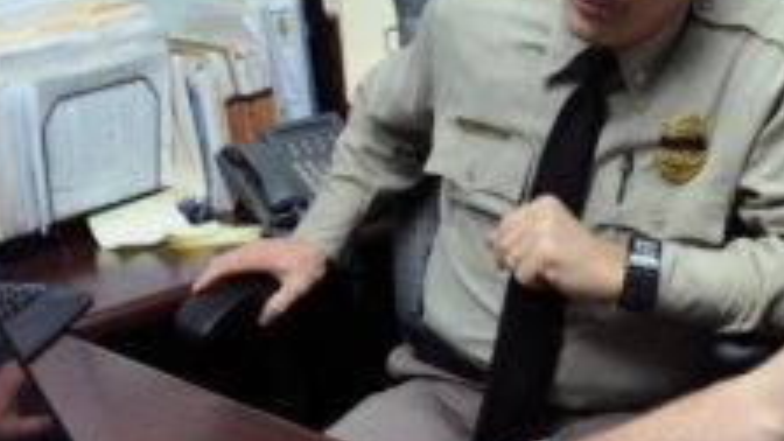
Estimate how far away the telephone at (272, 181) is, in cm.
238.9
